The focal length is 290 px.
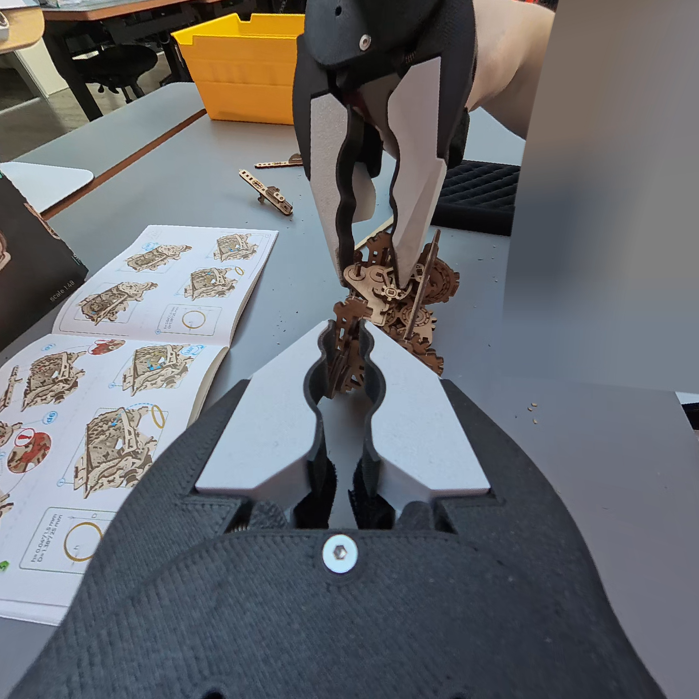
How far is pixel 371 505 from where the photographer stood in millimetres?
154

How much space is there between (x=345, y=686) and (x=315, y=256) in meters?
0.280

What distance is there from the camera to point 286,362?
10.3 cm

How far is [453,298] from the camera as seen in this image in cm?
24.6

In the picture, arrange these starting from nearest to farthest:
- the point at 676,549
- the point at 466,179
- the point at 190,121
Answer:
the point at 676,549
the point at 466,179
the point at 190,121

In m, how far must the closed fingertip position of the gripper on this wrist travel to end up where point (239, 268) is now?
0.161

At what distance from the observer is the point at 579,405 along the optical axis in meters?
0.188

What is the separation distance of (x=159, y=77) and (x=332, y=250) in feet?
14.240

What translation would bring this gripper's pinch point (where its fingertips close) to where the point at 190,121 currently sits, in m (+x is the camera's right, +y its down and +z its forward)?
(-0.274, -0.382, 0.356)

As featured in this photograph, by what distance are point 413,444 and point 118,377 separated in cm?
20.0

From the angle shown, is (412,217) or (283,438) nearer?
(283,438)

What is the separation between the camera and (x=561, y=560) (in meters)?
0.052

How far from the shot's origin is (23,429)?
172mm

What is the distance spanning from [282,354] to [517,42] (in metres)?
0.223

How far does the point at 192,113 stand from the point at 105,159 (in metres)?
0.197

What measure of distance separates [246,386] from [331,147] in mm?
144

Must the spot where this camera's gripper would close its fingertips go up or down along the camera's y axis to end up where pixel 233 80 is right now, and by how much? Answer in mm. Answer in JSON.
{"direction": "up", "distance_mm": 397}

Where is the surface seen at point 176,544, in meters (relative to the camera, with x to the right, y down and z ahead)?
(-0.033, 0.037, 0.055)

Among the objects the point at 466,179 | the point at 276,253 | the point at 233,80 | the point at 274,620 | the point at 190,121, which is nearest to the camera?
the point at 274,620

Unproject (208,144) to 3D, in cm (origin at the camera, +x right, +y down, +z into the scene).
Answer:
(-21.3, -31.0, 44.4)

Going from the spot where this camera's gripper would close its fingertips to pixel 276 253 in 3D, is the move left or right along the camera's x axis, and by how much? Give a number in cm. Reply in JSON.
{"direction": "left", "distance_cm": 7.0}

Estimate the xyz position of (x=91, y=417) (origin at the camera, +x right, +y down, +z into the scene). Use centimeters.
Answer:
(-15.3, 4.0, 17.4)

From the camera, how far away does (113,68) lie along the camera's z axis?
1910 mm

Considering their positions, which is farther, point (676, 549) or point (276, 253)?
point (276, 253)

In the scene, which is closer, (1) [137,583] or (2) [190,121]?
(1) [137,583]

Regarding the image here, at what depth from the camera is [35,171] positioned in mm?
384

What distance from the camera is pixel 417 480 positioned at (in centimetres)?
6.6
